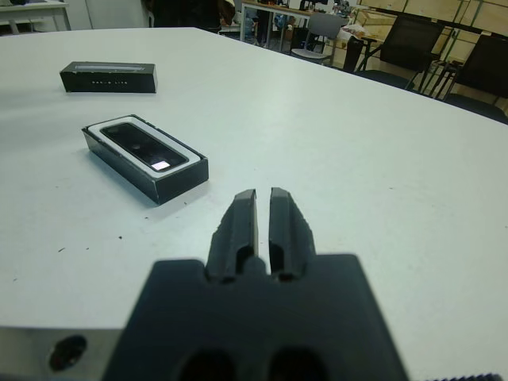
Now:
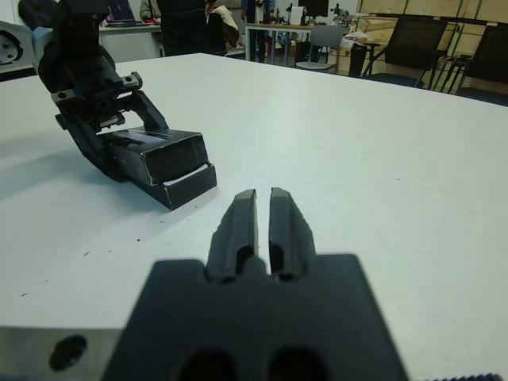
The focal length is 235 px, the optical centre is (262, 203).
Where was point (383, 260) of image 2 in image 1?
[377, 274]
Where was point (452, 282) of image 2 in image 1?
[441, 300]
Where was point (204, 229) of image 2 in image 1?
[193, 228]
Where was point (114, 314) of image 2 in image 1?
[92, 323]
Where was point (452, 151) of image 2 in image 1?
[444, 162]
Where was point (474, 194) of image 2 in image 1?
[463, 209]
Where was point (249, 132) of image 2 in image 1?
[244, 122]
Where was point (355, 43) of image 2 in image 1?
[352, 36]
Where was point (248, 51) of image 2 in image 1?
[242, 31]
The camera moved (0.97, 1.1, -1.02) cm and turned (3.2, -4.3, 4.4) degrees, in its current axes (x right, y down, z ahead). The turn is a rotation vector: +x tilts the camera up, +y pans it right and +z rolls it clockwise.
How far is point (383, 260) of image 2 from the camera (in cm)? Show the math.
Match in image 1: (377, 274)
Lens distortion: small
With the camera's turn undone = (377, 274) rotated by (-3.2, 4.3, -4.4) degrees = (408, 282)
Shift in x = 408 - 383 = 25 px
Pixels from centre = 408 - 262 = 146 px
Depth = (focal length * move right - pixels from centre * move ahead) / shift = (235 * 0.97 - 146 * (-1.02)) / 25 = (227.95 - (-148.92)) / 25 = 376.87 / 25 = 15.1 cm
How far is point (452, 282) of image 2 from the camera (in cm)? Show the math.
Match in image 1: (441, 300)
Lens distortion: small
With the camera's turn undone = (441, 300) rotated by (-3.2, 4.3, -4.4) degrees = (484, 307)
Shift in x = 484 - 452 = 32 px
Pixels from centre = 484 - 262 = 222 px
Depth = (focal length * move right - pixels from centre * move ahead) / shift = (235 * 0.97 - 222 * (-1.02)) / 32 = (227.95 - (-226.44)) / 32 = 454.39 / 32 = 14.2 cm
